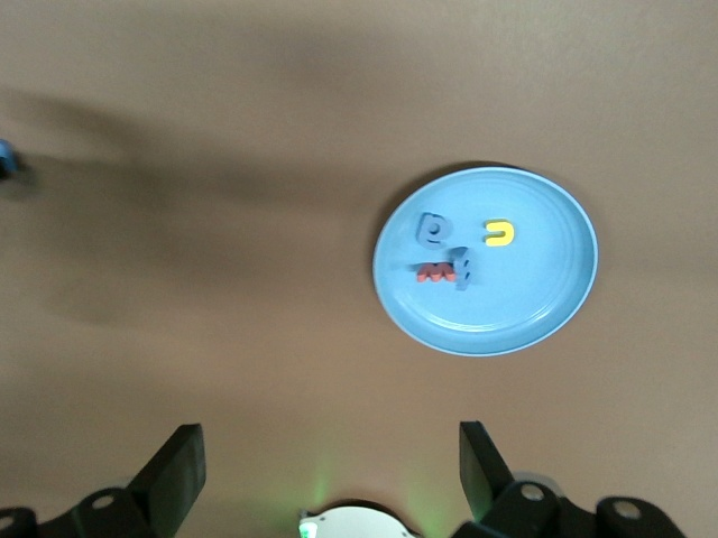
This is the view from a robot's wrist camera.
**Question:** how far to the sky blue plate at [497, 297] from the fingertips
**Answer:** Looks like 304 mm.

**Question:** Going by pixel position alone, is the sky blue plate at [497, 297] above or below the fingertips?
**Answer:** The sky blue plate at [497, 297] appears above the fingertips in the picture.

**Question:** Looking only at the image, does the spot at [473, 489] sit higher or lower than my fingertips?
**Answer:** In the image, the spot at [473, 489] appears lower than the fingertips.

